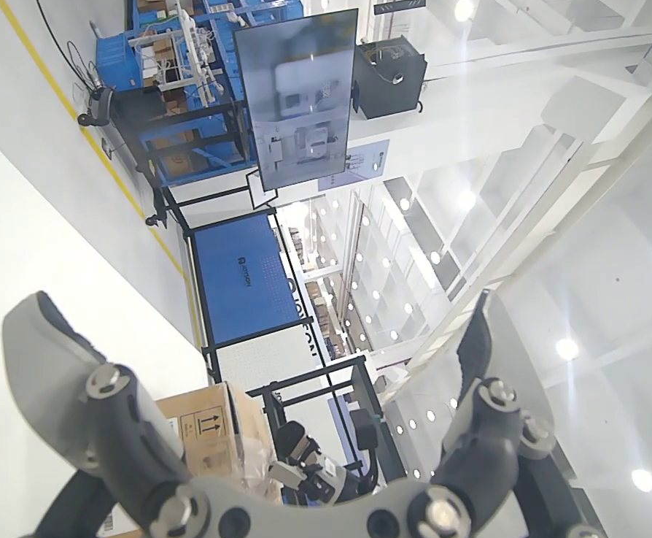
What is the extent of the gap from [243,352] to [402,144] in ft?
9.11

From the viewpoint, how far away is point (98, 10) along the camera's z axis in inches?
110.52

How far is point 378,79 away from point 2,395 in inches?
146.41

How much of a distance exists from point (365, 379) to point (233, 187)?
2.71 metres

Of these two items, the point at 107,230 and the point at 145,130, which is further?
the point at 145,130

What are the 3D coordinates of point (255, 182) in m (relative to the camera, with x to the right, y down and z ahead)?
(-0.671, -0.819, 3.325)

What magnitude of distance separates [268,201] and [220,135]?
948mm

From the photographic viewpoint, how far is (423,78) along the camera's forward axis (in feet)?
11.66

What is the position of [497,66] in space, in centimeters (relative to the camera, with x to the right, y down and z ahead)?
(195.7, -230.1, 401.0)

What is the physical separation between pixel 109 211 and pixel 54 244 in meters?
2.04

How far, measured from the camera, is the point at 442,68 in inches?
154.79

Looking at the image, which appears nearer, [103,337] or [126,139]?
[103,337]

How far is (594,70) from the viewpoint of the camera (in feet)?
12.95

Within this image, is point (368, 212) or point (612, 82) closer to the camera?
point (612, 82)

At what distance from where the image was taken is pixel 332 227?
675.8cm

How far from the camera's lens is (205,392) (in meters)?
0.39

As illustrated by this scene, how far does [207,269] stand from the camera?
3.79 meters

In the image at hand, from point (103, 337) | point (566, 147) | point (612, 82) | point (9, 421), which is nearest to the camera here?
point (9, 421)

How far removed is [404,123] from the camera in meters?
3.70

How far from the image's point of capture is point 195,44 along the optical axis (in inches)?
101.25

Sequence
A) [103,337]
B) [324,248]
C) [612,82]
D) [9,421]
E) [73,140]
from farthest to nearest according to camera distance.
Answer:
[324,248] → [612,82] → [73,140] → [103,337] → [9,421]

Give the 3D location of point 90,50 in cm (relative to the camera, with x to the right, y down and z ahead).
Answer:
(-173.1, -161.9, 244.5)

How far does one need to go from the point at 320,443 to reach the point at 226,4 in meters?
4.87
